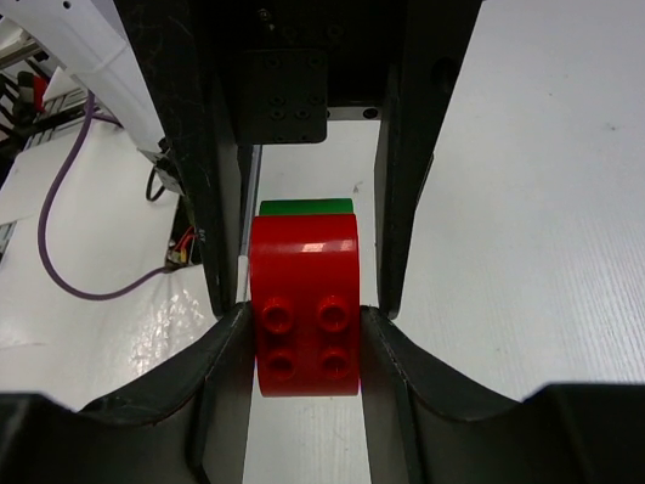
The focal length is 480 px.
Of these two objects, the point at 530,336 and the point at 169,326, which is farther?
the point at 169,326

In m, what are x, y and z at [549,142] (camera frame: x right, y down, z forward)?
(0.239, -0.104, 0.510)

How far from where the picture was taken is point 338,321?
0.140m

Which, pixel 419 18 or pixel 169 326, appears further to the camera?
pixel 169 326

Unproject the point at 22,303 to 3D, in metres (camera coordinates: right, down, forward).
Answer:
(-0.456, 0.093, 0.705)

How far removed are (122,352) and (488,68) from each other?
57.2 cm

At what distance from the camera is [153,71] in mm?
116

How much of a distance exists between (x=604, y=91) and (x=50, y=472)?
60.6 centimetres

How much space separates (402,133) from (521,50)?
54.9 cm

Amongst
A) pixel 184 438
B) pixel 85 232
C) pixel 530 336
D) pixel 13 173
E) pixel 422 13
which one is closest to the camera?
pixel 184 438

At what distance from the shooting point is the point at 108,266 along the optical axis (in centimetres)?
67.1

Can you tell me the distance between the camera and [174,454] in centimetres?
6.1

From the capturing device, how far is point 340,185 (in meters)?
0.589

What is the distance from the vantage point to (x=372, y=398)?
108 mm

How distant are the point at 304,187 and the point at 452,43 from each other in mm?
486

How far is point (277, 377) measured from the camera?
0.147 metres

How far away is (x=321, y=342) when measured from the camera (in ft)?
0.472

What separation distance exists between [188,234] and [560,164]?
1.458ft

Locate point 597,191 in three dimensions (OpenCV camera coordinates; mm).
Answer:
(261, -48, 460)

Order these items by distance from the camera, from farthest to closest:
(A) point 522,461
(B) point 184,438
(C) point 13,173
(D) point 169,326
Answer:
1. (C) point 13,173
2. (D) point 169,326
3. (B) point 184,438
4. (A) point 522,461

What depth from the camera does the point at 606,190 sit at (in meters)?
0.458

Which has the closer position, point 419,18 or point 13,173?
point 419,18
